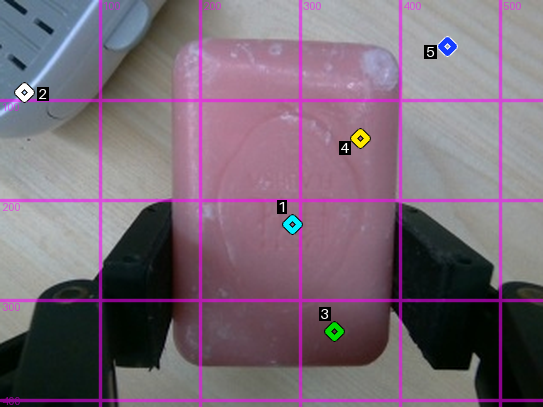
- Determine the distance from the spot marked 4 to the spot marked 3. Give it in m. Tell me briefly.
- They're about 0.044 m apart.
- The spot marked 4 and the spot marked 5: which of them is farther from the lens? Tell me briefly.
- The spot marked 5 is the more distant one.
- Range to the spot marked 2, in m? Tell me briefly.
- About 0.104 m.
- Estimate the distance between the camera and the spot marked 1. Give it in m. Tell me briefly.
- Looks like 0.081 m.
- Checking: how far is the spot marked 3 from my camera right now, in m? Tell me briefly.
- Around 0.085 m.
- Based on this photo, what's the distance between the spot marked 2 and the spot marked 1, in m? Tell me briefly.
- Around 0.090 m.
